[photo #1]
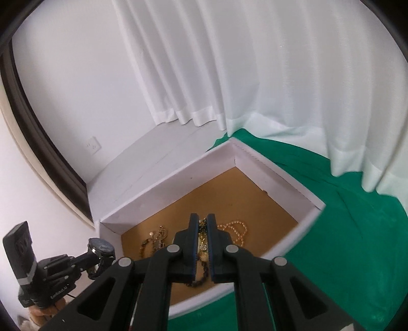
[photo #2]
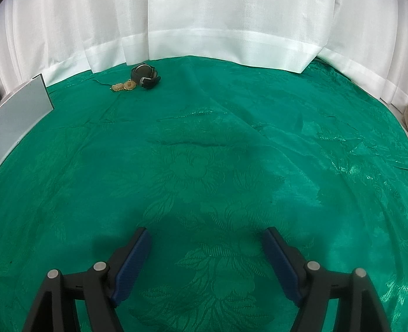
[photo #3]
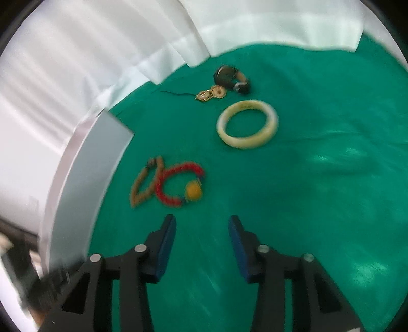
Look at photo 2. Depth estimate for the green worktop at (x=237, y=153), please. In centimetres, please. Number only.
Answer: 16.0
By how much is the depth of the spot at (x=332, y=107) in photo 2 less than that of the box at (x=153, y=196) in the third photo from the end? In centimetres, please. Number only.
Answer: 18.2
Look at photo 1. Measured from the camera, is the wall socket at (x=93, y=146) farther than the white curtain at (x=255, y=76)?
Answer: yes
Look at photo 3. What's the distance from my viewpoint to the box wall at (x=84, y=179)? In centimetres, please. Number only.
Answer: 26.2
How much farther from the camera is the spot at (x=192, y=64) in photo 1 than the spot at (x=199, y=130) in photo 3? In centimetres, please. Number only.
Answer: 30.2
